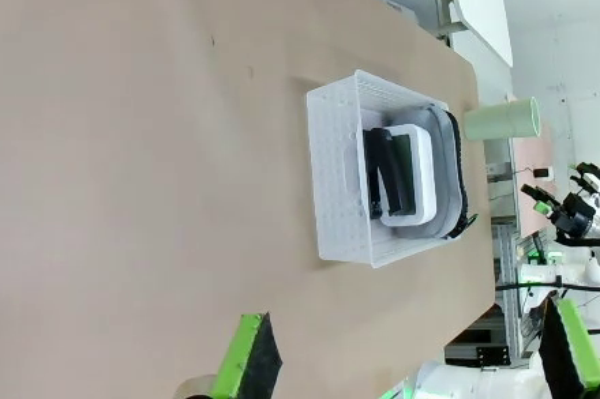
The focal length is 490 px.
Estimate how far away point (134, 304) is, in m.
0.334
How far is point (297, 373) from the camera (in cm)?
49.3
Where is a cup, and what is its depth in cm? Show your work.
Location: (514, 117)
Opposite edges: (499, 104), (504, 138)
Size in the image = √((504 - 499)² + (138 - 104)²) = 34 px
Actual size ≈ 7.3 cm
Depth = focal length × actual size / size in the image = 490 × 7.3 / 34 = 105.2 cm
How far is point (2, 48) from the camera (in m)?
0.255
